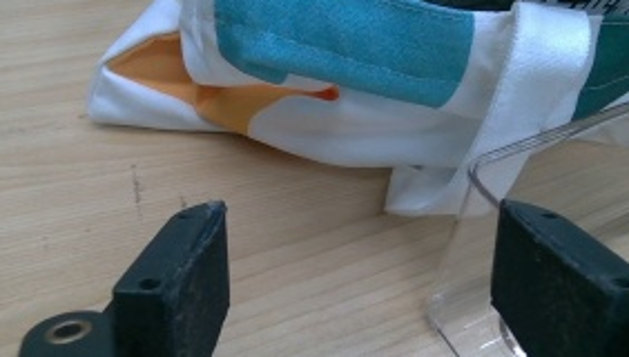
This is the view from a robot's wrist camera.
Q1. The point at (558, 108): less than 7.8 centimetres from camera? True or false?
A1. false

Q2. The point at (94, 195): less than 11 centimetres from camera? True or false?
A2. false

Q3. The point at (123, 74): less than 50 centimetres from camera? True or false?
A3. true

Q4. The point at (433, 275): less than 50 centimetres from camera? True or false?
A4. true

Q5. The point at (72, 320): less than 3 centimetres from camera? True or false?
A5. false

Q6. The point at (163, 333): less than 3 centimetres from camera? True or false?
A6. false

